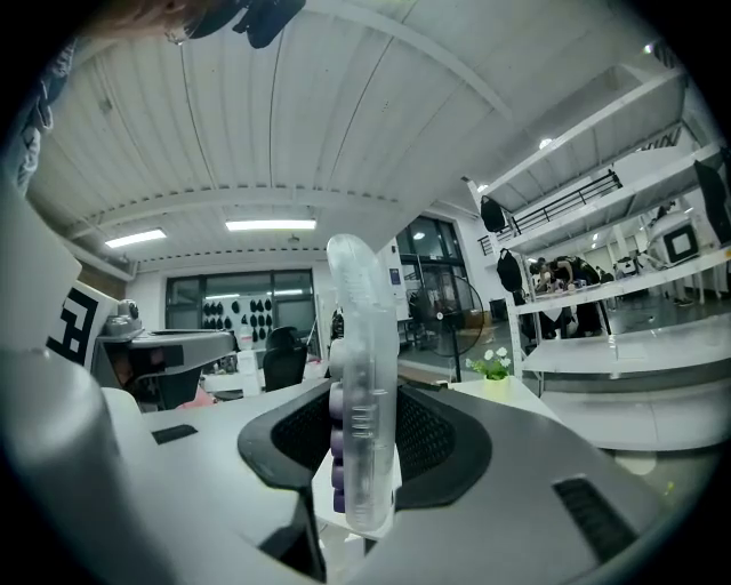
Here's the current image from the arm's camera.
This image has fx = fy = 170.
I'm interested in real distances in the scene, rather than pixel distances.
Say how far point <498, 368> is from point <287, 254>. A rough figure will do.
4.0 m
When you look at this picture and think about how far things are from the camera, which would you say is nearer, point <326, 327> or point <498, 368>?
point <498, 368>
Is point <289, 270> at less than 2.1 m from the camera?
no
